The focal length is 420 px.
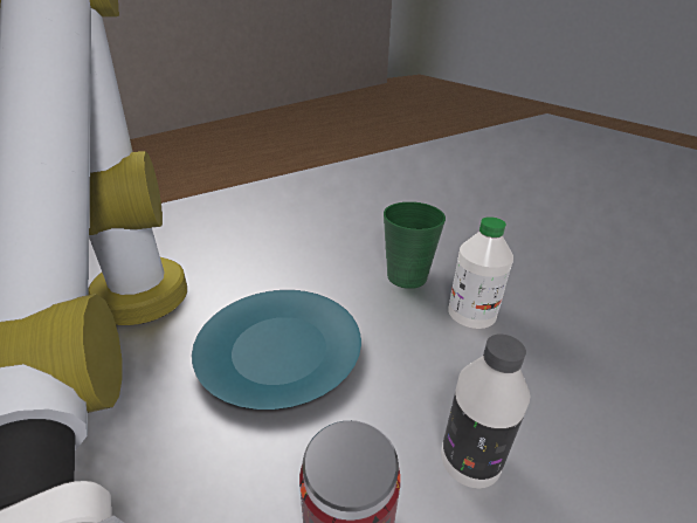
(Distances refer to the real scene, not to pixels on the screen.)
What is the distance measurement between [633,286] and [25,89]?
0.808m

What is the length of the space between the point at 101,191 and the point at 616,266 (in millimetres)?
775

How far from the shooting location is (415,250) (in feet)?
1.945

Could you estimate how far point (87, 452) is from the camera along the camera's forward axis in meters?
0.410

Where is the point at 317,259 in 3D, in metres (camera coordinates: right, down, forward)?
(-0.052, -0.004, 0.706)

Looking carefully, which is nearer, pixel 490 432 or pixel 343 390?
pixel 490 432

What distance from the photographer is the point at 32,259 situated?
329 mm

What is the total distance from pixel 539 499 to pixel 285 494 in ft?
0.760

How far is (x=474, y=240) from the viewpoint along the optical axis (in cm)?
52.9

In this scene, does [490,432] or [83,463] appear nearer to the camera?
[490,432]

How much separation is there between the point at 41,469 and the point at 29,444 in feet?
0.064

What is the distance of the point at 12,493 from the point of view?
242mm

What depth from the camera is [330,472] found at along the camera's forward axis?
298mm

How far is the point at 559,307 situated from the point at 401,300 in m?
0.232

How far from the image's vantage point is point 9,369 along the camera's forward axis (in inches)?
11.56

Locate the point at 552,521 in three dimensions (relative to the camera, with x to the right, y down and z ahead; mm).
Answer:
(179, 227, 361)

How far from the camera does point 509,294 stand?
633mm

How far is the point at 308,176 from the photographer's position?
1.013 metres

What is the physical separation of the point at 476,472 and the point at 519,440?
0.083 metres

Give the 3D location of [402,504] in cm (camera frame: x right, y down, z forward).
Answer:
(4.9, 21.8, 37.1)
